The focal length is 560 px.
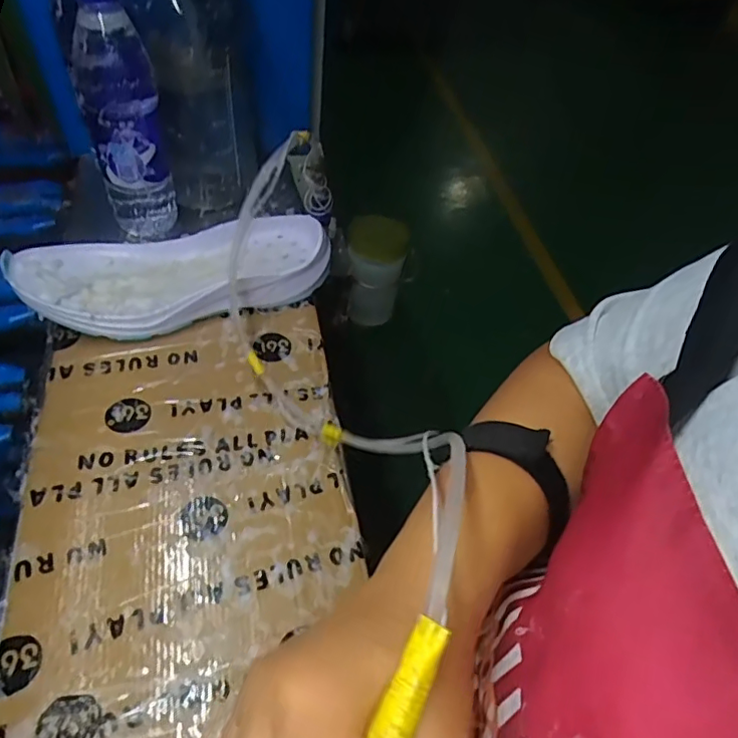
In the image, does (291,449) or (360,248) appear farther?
(360,248)

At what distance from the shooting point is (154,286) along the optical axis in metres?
0.516

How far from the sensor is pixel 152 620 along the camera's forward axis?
0.364m

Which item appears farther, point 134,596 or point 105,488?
point 105,488

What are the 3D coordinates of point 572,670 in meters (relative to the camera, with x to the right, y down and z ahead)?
(0.065, 0.096, 0.180)

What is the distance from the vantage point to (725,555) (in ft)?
0.532

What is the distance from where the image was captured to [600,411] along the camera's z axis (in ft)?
0.957

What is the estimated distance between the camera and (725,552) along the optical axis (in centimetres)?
16.2

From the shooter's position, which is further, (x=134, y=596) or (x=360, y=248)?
(x=360, y=248)

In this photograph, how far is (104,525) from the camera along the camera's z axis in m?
0.398

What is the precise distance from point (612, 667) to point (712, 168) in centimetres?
83.4

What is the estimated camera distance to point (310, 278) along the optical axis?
54.1cm

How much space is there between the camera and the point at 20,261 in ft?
1.600

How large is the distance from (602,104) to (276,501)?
0.736 metres

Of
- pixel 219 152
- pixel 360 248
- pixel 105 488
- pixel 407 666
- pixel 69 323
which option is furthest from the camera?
pixel 360 248

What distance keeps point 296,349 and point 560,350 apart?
265 mm

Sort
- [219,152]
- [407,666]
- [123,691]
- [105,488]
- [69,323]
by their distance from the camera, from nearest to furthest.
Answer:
[407,666] < [123,691] < [105,488] < [69,323] < [219,152]

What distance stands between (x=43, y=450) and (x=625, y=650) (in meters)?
0.415

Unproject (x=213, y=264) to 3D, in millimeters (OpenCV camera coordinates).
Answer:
(-148, -99, 537)

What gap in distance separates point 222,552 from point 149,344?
0.672 ft

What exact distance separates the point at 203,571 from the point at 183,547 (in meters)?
0.023

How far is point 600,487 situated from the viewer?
22.0 cm

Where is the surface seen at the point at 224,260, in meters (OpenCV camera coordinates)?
(-0.138, -0.104, 0.540)
